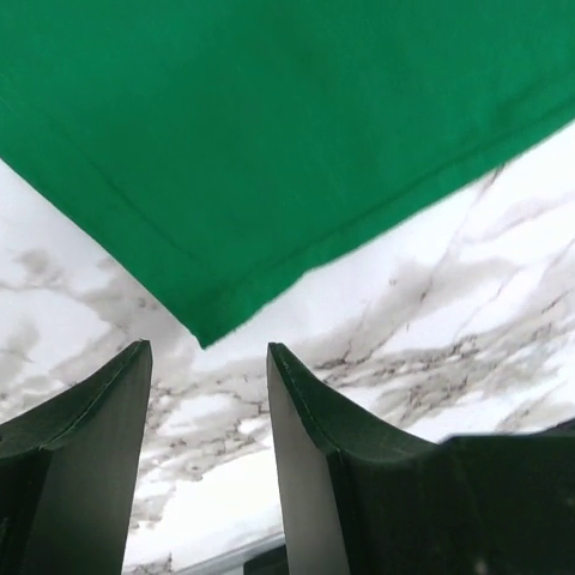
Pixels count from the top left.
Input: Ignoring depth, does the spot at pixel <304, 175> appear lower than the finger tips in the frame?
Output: no
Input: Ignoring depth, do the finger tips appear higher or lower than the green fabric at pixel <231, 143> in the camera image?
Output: lower
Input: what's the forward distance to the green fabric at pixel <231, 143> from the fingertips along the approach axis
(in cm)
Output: 5.4
